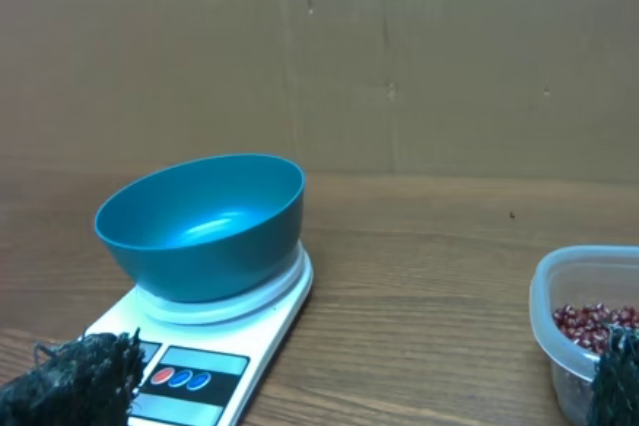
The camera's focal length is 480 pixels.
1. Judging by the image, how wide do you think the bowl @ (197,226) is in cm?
13.6
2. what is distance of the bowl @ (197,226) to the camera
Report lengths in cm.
45.4
